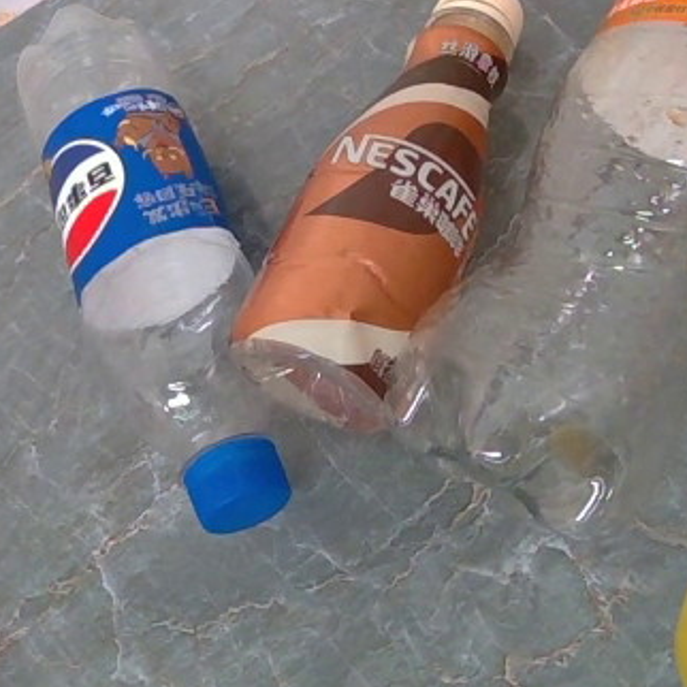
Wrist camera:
To tow the blue-label bottle near 131,203 over to the brown bottle near 393,225, which way should the robot drag it, right or left? right
Which side of the frame, left or right, would you cut away to lose the brown bottle near 393,225 while keeping the blue-label bottle near 131,203? right
